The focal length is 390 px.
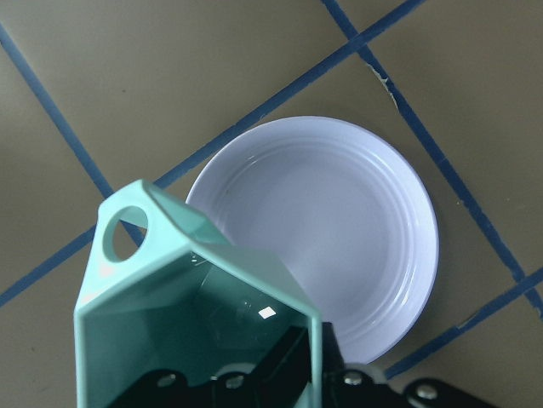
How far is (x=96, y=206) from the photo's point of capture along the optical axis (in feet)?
1.105

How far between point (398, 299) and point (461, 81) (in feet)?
0.597

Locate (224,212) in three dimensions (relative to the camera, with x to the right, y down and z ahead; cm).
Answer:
(-3.9, 0.7, 32.4)

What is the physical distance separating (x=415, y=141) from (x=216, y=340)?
219 millimetres

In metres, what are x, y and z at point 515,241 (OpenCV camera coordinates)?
(0.198, 0.030, 0.319)

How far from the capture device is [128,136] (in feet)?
1.092

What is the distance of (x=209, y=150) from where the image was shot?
0.330 meters

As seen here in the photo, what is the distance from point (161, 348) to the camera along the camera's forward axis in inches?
6.97

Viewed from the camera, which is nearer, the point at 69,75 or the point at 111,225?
the point at 111,225

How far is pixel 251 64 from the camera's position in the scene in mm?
325

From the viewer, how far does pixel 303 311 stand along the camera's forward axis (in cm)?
13.9

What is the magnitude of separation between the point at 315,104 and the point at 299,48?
0.047 m

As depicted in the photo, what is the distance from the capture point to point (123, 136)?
0.333 metres

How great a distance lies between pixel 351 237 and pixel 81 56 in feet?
0.893

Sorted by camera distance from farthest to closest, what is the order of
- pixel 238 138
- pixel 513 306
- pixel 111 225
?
pixel 513 306
pixel 238 138
pixel 111 225

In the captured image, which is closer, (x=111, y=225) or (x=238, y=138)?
(x=111, y=225)

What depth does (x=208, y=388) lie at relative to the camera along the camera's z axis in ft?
0.350

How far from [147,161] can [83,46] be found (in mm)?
111

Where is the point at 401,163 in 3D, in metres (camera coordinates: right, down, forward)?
(0.098, -0.031, 0.299)

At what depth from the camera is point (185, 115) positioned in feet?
1.082

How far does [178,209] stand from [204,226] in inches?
1.73

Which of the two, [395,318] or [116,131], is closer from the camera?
[395,318]

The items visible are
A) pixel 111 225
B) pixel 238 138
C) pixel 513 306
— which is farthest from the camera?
pixel 513 306
